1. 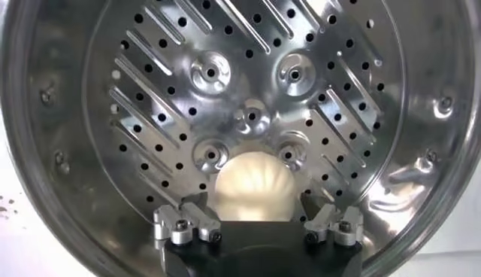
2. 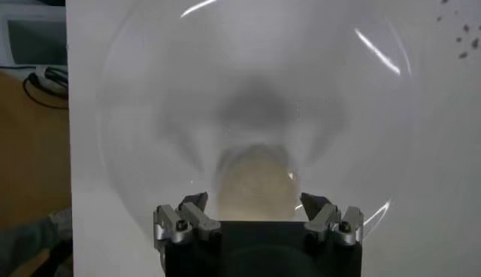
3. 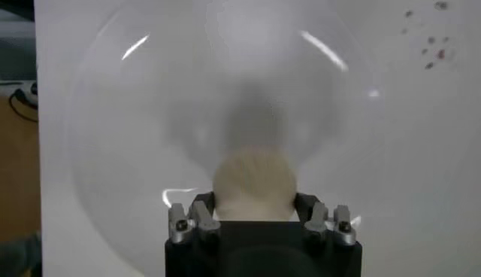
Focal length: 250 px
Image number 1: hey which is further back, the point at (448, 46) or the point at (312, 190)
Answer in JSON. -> {"answer": "point at (312, 190)"}
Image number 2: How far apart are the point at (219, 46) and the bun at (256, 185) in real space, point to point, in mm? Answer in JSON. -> {"answer_mm": 153}
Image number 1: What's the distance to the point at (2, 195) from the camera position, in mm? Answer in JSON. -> {"answer_mm": 380}
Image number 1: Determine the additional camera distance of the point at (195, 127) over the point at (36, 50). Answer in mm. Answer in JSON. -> {"answer_mm": 81}
